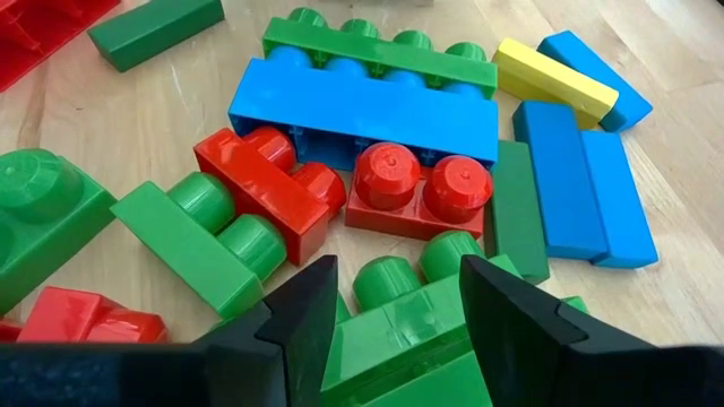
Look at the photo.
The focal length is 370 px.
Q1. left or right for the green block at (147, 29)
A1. Left

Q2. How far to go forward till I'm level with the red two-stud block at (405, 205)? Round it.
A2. Around 6 cm

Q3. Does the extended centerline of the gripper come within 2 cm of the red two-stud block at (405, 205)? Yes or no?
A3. Yes

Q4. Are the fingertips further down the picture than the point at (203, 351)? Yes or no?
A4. No

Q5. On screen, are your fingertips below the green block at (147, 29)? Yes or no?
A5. Yes

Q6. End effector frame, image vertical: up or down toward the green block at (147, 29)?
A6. Up

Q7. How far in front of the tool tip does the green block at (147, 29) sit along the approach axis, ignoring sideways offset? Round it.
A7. Around 14 cm

